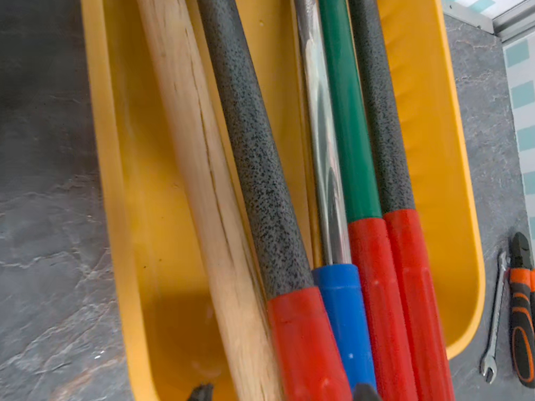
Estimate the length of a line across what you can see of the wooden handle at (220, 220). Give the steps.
Actual size: about 2.1 cm
Edge pixels: (195, 227), (240, 215)
Apparent size = sqrt((240 - 195)^2 + (227 - 215)^2) = 47 px
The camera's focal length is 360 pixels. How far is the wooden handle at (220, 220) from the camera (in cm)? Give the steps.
Depth = focal length * actual size / apparent size = 360 * 2.1 / 47 = 16.1 cm
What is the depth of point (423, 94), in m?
0.29
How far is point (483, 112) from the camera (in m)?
0.43
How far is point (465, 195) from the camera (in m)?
0.27
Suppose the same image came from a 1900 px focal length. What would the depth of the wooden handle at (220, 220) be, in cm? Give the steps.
Depth = focal length * actual size / apparent size = 1900 * 2.1 / 47 = 84.9 cm
